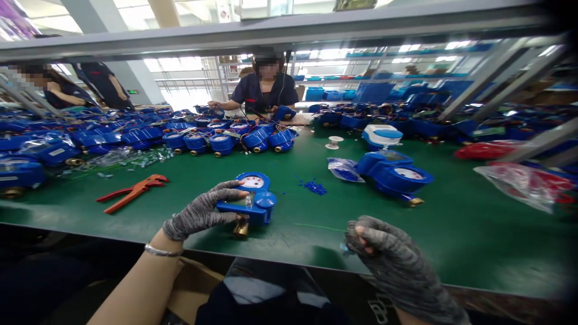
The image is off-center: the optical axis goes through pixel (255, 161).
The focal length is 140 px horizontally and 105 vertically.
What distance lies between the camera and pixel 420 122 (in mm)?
683

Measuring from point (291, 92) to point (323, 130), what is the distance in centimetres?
68.8

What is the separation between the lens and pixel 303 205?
45.8 cm

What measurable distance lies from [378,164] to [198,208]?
18.16 inches

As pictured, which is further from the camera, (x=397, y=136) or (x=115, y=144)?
(x=115, y=144)

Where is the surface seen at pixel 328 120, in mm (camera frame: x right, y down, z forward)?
(442, -330, 845)

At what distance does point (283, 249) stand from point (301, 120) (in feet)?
3.135

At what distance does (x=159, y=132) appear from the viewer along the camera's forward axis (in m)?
0.693

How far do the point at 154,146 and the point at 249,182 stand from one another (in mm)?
637

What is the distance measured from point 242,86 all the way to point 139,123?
2.721 feet

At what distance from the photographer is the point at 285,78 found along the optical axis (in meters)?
1.154

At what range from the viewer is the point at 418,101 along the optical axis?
0.781 meters

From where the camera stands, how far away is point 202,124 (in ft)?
2.531

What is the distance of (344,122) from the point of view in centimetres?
80.3

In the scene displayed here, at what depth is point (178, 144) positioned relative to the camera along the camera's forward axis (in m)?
0.616

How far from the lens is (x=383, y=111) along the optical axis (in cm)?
85.9

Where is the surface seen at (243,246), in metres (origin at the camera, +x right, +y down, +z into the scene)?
(-0.025, 0.239, 0.300)

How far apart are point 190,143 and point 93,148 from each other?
1.753 ft

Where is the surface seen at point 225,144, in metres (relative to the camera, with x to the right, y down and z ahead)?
(-0.120, -0.093, 0.561)
